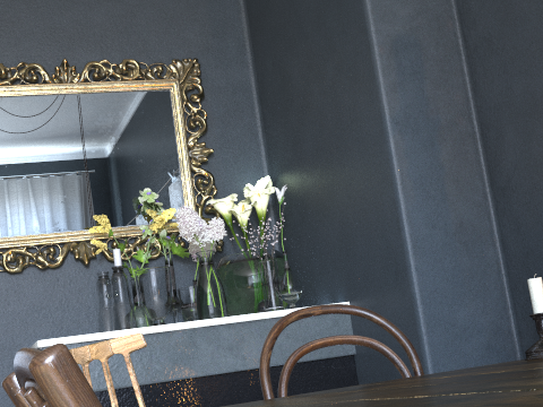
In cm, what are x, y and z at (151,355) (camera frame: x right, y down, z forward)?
(-36, 46, 307)

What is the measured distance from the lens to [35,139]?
3.69 m

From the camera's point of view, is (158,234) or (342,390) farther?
(158,234)

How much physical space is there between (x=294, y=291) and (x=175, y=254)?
0.55 meters

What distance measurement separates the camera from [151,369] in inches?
120

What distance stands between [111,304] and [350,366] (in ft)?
2.95

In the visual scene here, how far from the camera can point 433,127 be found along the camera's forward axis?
296cm

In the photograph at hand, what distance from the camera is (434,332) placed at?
2.82 metres

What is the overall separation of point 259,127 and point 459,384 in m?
2.81

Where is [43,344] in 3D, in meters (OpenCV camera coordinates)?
(-0.67, 0.41, 2.97)

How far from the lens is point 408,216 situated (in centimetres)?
287

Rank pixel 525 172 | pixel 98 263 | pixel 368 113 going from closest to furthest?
pixel 525 172 < pixel 368 113 < pixel 98 263

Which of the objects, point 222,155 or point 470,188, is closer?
point 470,188

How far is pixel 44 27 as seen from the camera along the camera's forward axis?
3.80 metres

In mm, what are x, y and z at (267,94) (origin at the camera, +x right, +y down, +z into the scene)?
(-15, -425, 3895)

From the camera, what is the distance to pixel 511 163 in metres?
2.84

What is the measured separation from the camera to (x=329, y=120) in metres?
3.32

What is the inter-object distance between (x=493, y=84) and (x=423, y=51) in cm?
24

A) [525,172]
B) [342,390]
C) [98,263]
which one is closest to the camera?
[342,390]

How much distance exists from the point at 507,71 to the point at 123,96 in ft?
5.19

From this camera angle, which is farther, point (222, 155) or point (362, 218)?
point (222, 155)

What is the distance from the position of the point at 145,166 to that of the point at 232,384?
1.02 meters

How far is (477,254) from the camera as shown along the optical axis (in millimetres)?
2914
